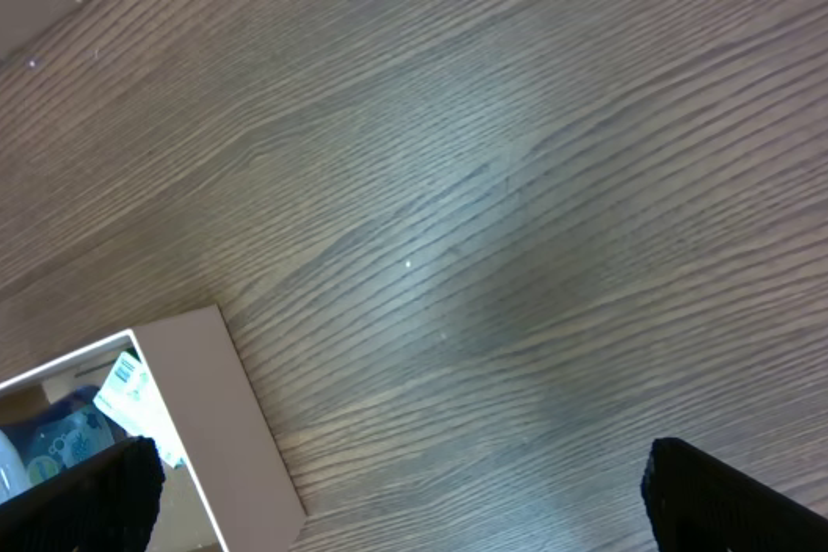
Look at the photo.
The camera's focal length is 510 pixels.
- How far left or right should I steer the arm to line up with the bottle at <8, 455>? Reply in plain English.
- To line the gripper up with the bottle at <8, 455>, it needs to move 25.4 cm to the left.
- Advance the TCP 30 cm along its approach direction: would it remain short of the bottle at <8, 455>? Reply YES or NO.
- NO.
